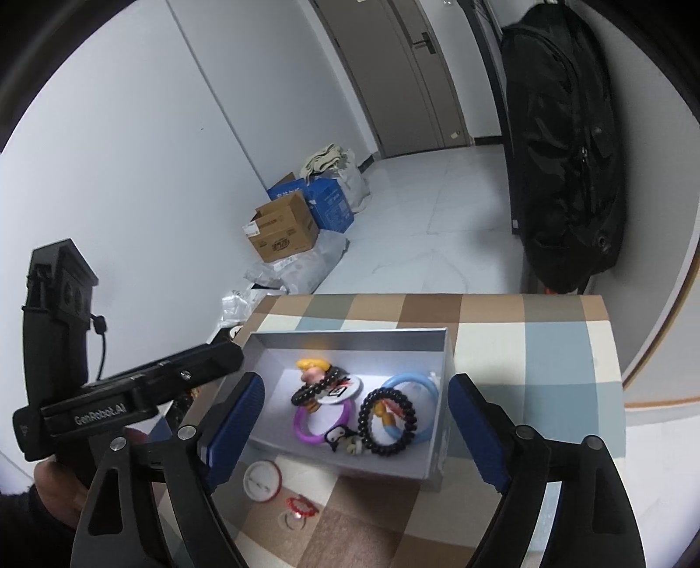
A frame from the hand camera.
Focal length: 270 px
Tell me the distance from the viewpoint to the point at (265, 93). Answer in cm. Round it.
The camera is 115 centimetres from the point at (265, 93).
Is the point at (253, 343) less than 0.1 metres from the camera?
Nope
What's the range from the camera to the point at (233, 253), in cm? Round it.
Around 113 centimetres.
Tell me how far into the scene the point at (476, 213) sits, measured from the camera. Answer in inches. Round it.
The depth is 45 inches.
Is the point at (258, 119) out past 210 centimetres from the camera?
Nope
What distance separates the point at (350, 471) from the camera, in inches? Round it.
It's roughly 6 inches from the lens.
